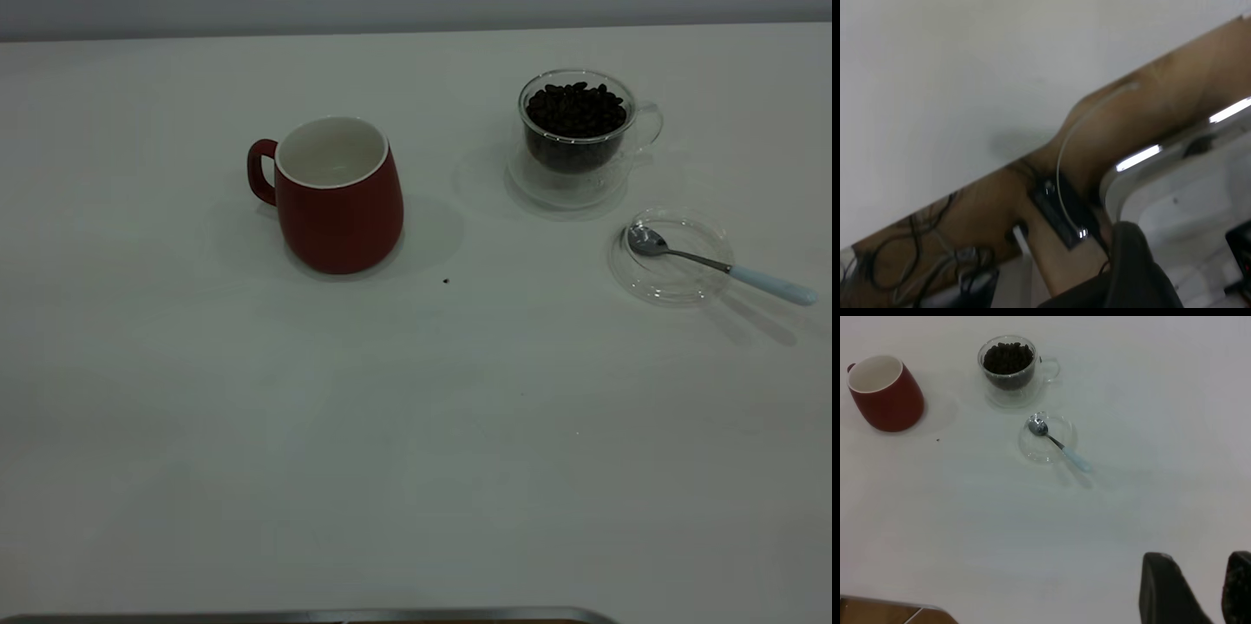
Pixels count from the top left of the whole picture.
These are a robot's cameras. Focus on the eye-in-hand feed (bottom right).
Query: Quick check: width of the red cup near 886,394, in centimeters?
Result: Approx. 9 centimeters
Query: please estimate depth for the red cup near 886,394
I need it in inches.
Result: Approx. 21 inches
